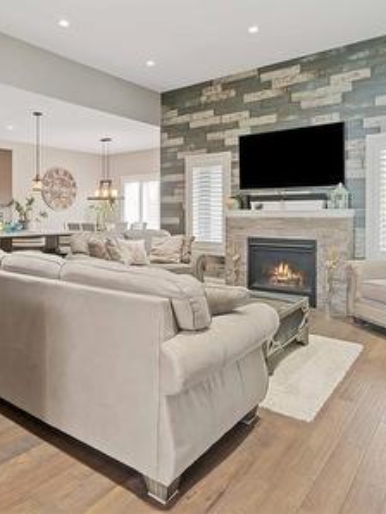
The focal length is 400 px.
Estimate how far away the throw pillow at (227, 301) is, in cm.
204.5
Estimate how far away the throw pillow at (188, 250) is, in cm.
546.3
